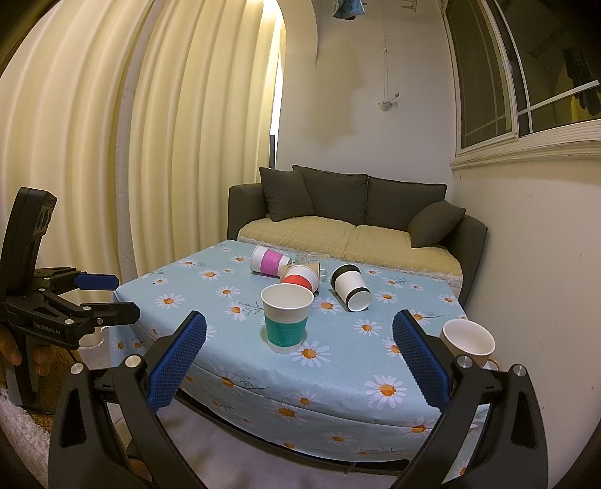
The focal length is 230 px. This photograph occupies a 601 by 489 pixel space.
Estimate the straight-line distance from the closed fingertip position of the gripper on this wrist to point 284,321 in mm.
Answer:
182

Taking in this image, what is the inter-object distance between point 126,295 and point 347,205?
4.438 feet

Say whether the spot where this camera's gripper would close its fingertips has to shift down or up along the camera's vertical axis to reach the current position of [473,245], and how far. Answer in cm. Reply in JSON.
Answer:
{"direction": "up", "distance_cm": 5.4}

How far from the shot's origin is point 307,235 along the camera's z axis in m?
1.134

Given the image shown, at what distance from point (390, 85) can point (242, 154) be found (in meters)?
1.226

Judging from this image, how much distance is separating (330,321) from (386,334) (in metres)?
0.109

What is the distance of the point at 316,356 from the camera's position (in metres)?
0.326

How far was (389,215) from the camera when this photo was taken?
139.5 centimetres

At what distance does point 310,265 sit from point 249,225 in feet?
2.580

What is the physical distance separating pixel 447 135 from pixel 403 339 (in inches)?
69.79

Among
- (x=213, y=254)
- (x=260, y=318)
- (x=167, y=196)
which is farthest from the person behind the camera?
(x=167, y=196)

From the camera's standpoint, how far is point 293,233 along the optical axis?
1149 millimetres

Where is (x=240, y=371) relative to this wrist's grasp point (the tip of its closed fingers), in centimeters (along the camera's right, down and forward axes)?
(-8.7, 14.3, 17.1)

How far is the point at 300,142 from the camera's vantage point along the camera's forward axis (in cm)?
168.2

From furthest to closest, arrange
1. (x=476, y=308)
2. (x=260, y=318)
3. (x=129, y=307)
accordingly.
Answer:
(x=476, y=308)
(x=260, y=318)
(x=129, y=307)

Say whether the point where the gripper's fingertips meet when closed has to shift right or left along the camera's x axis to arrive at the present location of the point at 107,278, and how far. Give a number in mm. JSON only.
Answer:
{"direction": "left", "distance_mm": 224}

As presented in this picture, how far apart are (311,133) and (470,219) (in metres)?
1.288

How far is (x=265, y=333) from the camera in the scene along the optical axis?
1.213 feet

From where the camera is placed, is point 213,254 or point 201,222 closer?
point 213,254

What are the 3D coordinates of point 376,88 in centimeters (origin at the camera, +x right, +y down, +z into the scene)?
(58.1, -119.7, 133.6)

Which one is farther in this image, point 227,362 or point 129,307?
point 227,362

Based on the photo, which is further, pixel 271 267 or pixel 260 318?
pixel 271 267

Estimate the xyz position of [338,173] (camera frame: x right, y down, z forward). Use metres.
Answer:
(0.278, -0.524, 1.522)

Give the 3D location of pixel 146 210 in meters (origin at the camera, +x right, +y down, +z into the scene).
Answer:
(-0.710, -0.184, 0.903)

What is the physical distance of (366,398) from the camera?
24.9 cm

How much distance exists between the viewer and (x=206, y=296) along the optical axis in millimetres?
464

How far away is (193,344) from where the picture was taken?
0.095 meters
